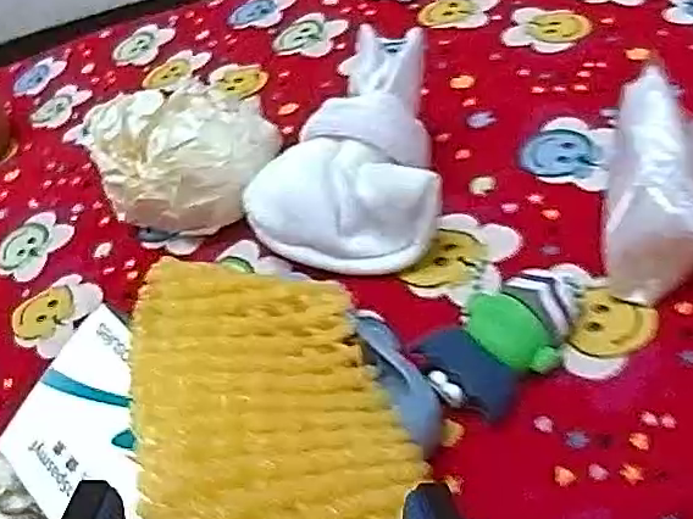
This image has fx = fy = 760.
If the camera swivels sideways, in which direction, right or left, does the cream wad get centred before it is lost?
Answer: left
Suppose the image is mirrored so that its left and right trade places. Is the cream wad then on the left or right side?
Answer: right
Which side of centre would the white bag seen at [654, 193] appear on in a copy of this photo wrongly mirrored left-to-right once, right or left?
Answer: left
